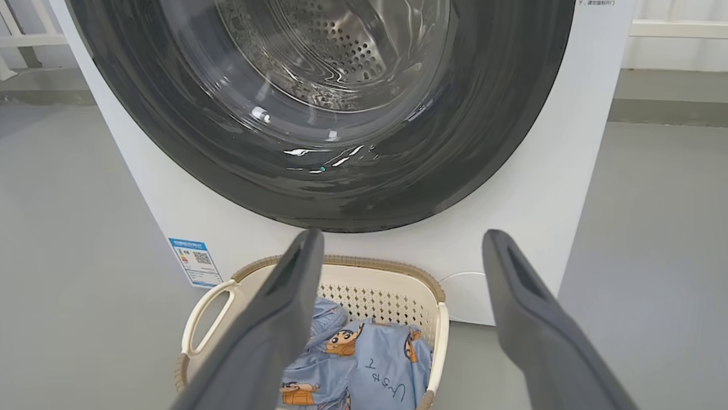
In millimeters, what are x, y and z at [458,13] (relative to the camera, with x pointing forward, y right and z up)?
(306, 75, 151)

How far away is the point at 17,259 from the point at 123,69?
0.630 m

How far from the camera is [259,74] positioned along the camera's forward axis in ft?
1.479

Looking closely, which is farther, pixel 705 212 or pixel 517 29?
pixel 705 212

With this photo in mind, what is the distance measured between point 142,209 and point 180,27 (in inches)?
24.01

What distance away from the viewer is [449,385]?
0.518m

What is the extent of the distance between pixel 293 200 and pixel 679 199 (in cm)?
75.5

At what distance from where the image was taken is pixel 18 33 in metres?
1.394

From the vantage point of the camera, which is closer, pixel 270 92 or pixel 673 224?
pixel 270 92

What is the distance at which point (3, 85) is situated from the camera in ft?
4.759

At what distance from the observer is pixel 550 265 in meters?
0.463

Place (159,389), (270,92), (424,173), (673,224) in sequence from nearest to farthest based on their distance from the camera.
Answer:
(424,173), (270,92), (159,389), (673,224)

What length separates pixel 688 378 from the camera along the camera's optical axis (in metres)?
0.479

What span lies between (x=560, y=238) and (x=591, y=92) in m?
0.170

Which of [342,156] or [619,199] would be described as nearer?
[342,156]

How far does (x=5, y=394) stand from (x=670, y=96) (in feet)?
4.672

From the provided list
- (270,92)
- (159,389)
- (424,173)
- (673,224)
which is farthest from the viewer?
(673,224)

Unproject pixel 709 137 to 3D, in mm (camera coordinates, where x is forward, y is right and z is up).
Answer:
(915, 847, 162)

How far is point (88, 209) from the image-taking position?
0.934 m

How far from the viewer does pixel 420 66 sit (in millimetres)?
384

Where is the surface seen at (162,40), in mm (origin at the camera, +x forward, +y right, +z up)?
(410, -204, 167)

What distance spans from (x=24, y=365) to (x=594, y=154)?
79.7 centimetres

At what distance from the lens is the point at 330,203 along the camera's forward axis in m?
0.445
